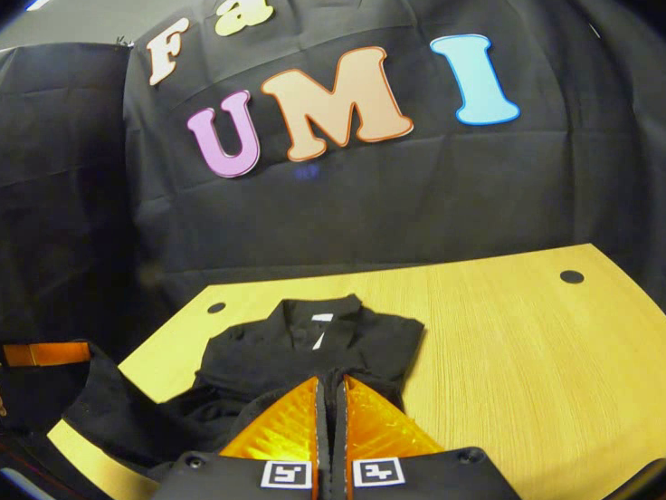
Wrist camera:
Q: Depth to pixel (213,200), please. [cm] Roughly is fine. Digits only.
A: 99
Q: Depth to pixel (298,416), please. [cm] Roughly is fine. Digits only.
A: 10
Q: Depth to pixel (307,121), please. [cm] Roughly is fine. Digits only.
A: 78
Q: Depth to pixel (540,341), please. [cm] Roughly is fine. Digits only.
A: 34
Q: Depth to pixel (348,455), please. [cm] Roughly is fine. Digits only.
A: 7
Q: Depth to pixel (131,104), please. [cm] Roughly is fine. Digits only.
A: 92
